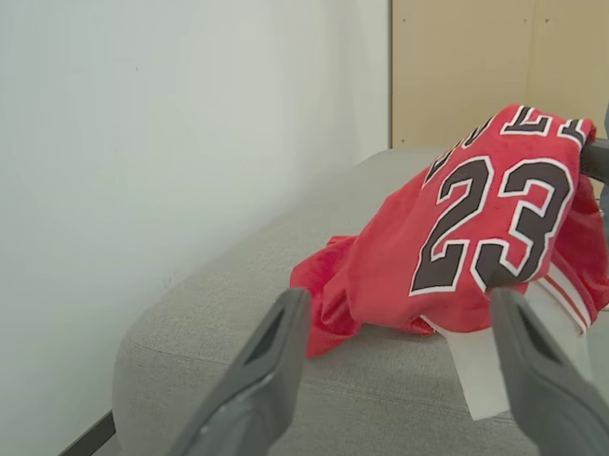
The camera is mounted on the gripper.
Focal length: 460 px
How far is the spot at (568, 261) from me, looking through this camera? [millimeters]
285 mm.
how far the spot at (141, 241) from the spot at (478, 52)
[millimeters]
1610 mm.
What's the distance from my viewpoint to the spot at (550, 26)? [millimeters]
1743 mm.
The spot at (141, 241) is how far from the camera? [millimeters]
924 mm.
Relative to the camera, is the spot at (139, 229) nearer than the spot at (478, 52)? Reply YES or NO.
YES.
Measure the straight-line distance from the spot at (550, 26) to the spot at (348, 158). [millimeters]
1025 mm.
